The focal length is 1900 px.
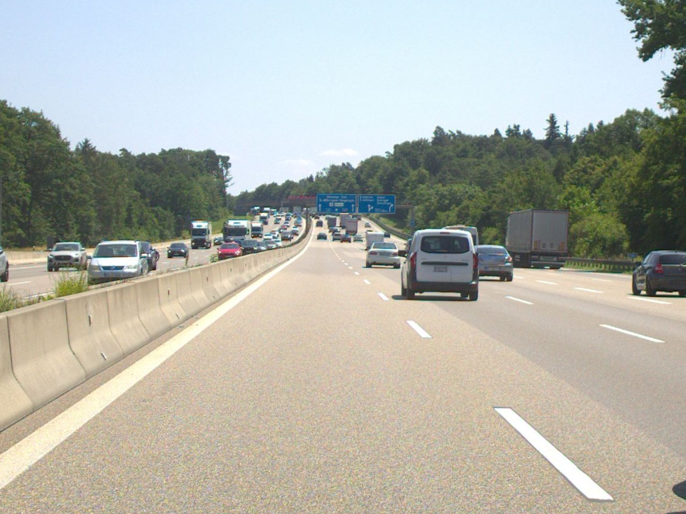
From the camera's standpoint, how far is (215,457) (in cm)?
1284

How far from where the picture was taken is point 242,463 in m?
12.5

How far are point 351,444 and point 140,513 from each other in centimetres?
371

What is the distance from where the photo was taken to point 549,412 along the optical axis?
16.6m

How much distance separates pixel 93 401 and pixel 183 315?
1307 cm

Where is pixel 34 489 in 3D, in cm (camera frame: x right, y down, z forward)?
(-179, 135, 1107)

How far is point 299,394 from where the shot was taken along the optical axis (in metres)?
17.8

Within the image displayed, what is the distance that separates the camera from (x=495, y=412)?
54.1ft

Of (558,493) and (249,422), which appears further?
(249,422)

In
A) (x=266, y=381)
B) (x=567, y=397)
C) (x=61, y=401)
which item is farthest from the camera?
(x=266, y=381)

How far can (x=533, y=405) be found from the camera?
56.6 feet

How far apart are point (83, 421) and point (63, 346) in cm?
292

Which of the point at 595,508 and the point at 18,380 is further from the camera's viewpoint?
the point at 18,380

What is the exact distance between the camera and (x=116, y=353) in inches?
815

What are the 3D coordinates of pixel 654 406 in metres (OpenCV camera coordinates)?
(2.85, 1.36, 17.44)

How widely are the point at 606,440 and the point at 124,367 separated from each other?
7.72m

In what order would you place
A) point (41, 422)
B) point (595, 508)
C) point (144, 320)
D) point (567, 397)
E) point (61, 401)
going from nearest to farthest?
1. point (595, 508)
2. point (41, 422)
3. point (61, 401)
4. point (567, 397)
5. point (144, 320)

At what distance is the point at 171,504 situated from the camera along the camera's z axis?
1059cm

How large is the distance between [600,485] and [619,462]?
129cm

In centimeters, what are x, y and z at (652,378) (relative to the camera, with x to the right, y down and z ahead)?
(338, 132, 2080)

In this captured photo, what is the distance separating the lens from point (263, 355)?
23.4 metres

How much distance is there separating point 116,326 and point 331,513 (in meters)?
11.8

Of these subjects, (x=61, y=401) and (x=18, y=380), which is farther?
(x=61, y=401)
